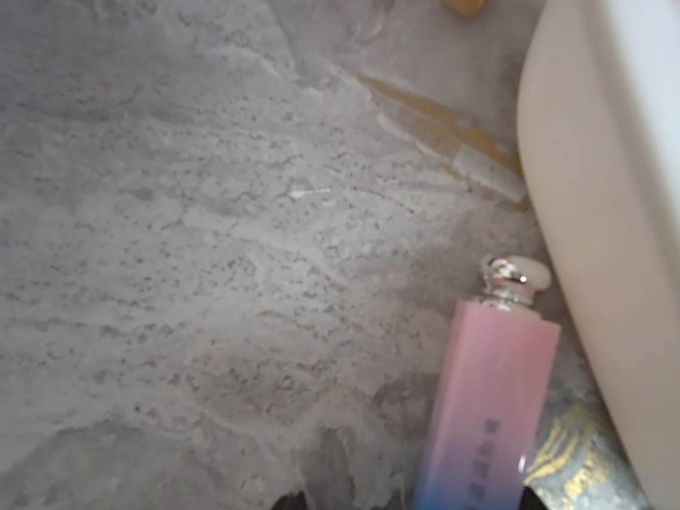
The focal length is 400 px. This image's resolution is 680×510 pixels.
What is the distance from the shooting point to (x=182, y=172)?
10.5 centimetres

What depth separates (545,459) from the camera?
88 millimetres

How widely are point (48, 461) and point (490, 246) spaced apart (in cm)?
11.5

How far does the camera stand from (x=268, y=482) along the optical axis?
0.320 feet

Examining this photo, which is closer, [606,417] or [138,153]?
[606,417]

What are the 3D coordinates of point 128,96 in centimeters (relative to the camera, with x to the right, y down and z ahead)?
(-4.9, -3.5, 10.8)

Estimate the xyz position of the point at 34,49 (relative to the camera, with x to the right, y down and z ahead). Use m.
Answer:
(-0.071, -0.045, 0.112)

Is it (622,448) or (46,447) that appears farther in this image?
(46,447)

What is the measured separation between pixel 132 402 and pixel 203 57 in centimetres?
7.9

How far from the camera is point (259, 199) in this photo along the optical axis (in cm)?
10.2

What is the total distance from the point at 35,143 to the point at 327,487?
10.4 centimetres

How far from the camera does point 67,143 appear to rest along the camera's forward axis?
0.109 meters

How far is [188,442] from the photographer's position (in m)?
0.101

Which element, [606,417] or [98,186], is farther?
[98,186]

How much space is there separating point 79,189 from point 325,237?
59 mm

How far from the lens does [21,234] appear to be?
110 millimetres

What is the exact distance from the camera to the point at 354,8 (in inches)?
3.96

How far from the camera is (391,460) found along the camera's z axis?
0.306ft

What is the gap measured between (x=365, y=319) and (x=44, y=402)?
0.078 meters

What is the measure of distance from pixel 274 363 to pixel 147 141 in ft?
0.191

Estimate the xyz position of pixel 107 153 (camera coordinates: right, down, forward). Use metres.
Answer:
(-0.054, -0.022, 0.108)
